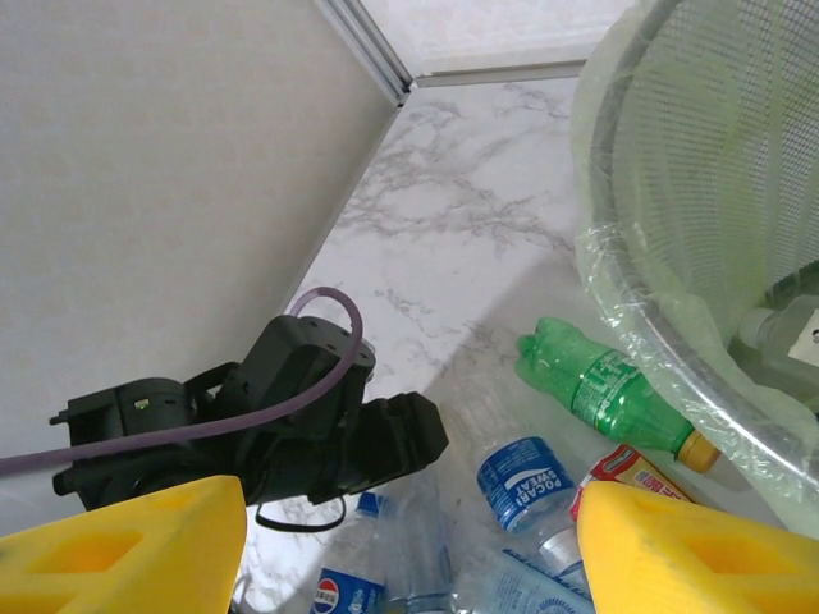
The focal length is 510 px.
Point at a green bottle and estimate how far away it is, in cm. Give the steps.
Pixel: (593, 377)
Edges: (526, 336), (713, 461)
Apparent size = sqrt((713 - 526)^2 + (461 - 336)^2) = 225 px
Real size: about 15.8 cm
Depth = focal length * real size / apparent size = 510 * 15.8 / 225 = 35.8 cm
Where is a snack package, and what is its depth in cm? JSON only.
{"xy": [623, 466], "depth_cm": 33.7}
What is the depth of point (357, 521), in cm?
49.2
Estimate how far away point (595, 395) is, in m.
0.363
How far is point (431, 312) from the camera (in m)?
0.557
